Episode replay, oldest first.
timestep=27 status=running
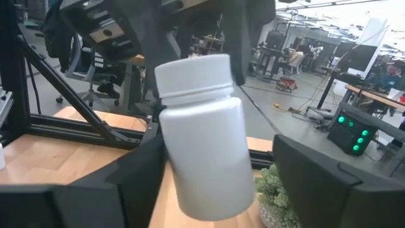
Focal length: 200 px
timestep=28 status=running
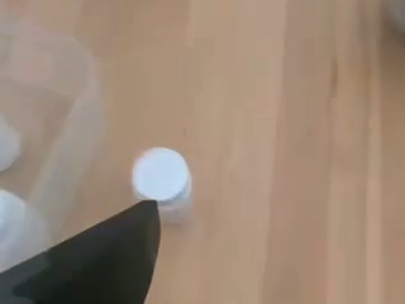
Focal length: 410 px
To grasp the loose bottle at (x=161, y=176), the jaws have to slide left.
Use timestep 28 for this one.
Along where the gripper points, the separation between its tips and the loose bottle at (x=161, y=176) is 14.6 centimetres.
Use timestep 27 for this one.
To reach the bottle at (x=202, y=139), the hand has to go left.
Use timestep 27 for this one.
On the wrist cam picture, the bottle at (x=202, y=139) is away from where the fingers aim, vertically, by 1.4 centimetres up.
